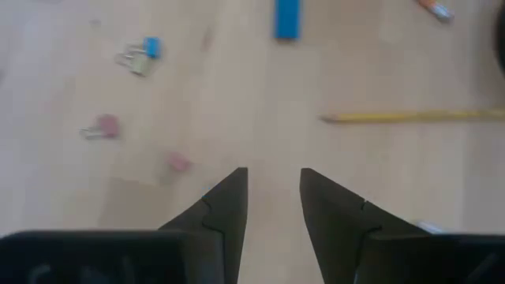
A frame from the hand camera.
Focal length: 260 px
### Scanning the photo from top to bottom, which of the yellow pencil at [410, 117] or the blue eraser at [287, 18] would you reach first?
the blue eraser

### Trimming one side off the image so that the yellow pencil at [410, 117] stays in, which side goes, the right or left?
left

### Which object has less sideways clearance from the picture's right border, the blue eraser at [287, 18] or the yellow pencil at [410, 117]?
the yellow pencil

